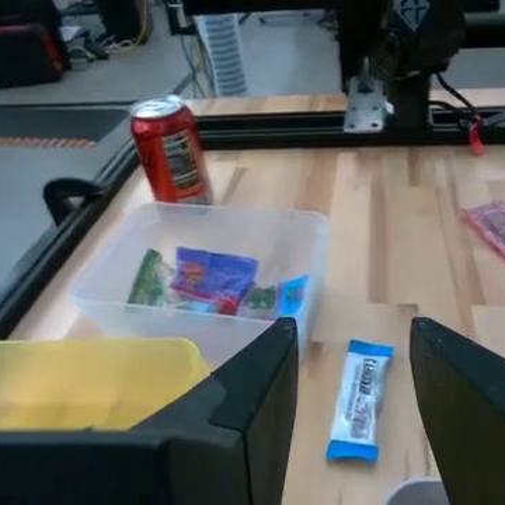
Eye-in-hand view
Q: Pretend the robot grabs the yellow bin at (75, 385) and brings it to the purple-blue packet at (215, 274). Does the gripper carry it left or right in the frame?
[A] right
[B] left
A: A
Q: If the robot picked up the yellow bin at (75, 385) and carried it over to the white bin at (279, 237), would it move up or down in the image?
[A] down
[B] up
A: B
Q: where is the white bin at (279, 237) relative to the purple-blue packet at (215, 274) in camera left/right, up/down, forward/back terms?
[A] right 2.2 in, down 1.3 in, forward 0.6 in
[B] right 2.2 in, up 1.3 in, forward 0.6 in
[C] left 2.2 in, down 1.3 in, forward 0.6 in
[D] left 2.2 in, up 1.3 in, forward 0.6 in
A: B
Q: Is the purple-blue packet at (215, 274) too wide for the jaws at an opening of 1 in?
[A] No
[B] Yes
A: B
